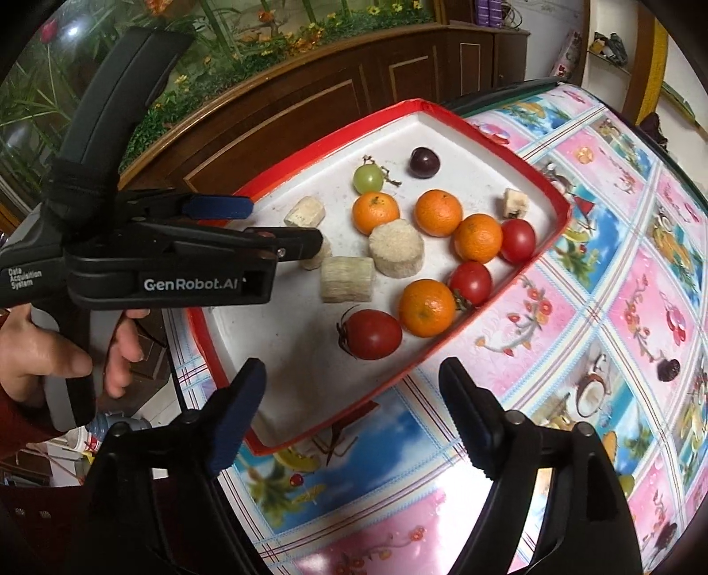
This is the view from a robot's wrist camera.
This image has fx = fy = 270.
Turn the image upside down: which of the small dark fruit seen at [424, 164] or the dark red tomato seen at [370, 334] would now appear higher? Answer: The dark red tomato
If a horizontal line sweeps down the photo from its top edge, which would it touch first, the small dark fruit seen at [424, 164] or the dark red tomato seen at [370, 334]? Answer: The small dark fruit
